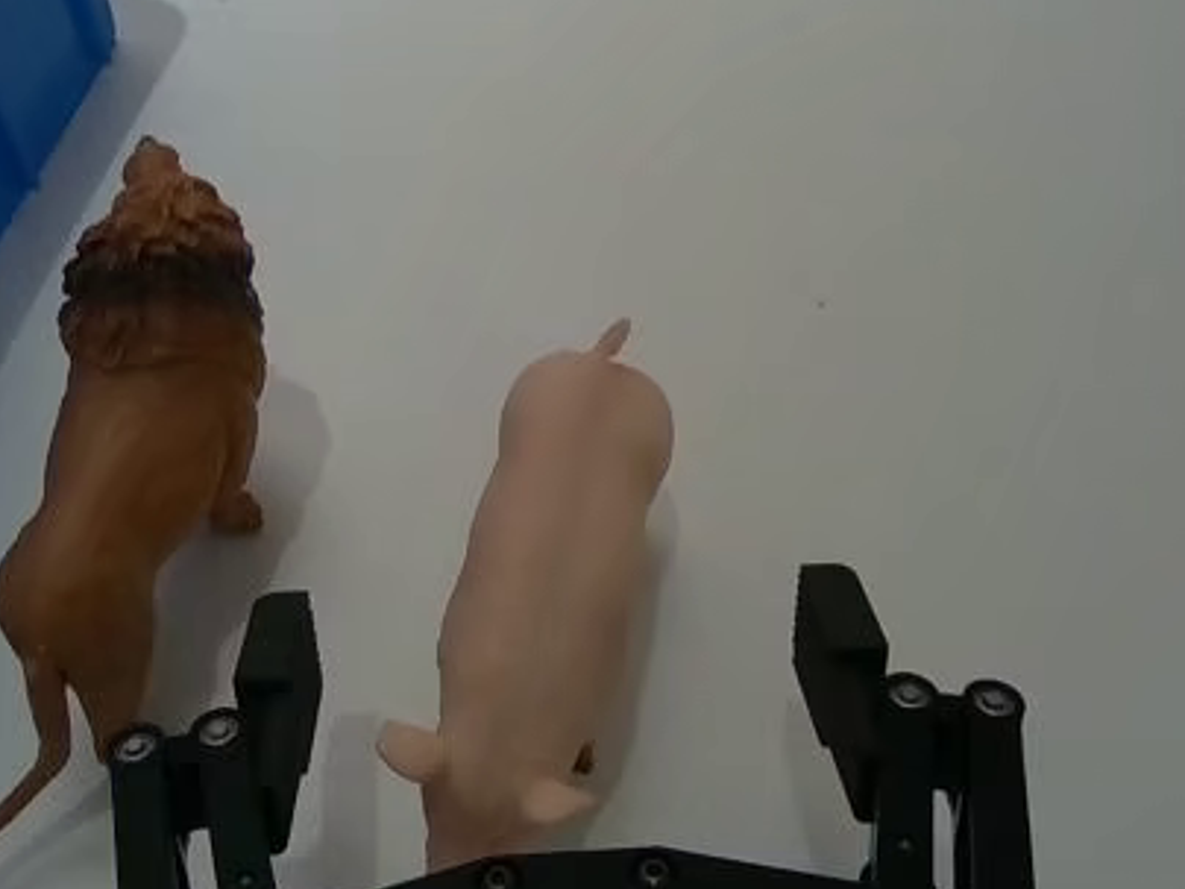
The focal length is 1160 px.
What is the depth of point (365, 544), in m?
0.228
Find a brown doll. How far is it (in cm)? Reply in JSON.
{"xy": [145, 465], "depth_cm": 17.9}
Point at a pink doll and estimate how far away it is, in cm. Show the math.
Pixel: (564, 497)
Edge pixels: (457, 577), (634, 620)
Span in the image = √((634 - 457)² + (620 - 577)²) = 182 px
True span ≈ 2.9 cm
Distance = focal length · true span / span in the image = 1160 · 2.9 / 182 = 18.5 cm
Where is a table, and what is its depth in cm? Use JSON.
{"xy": [1054, 57], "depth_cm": 32.5}
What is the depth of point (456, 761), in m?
0.162
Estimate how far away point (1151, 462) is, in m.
0.245
